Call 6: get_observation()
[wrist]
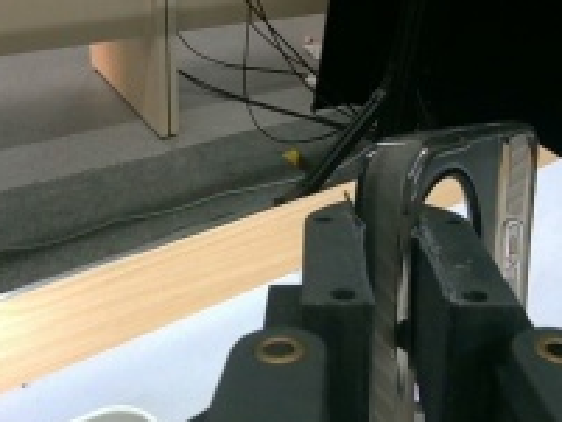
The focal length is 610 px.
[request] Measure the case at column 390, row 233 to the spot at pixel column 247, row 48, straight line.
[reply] 2.31 meters
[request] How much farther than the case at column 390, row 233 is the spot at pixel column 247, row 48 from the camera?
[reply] 2.23 meters
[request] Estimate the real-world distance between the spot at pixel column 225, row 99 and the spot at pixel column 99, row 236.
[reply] 0.78 meters
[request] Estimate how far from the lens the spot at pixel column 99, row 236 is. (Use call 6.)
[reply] 1.52 meters
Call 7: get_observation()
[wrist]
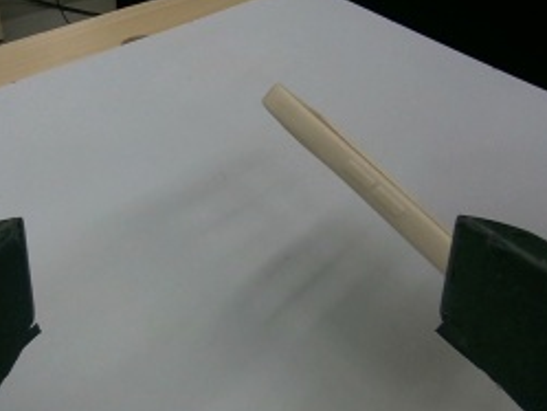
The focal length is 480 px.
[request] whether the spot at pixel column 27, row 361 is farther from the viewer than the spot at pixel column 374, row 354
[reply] no
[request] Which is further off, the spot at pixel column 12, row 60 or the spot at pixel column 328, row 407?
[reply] the spot at pixel column 12, row 60
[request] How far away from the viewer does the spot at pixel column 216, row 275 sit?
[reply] 0.28 meters
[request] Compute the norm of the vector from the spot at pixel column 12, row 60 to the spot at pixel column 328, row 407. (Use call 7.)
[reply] 0.41 meters
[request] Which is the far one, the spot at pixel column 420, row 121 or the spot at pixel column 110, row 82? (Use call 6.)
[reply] the spot at pixel column 110, row 82
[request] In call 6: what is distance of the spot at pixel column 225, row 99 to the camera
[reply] 2.11 meters
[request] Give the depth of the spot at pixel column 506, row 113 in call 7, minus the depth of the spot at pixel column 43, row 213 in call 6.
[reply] -1.10 meters
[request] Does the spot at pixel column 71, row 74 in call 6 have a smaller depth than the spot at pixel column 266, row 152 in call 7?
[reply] no
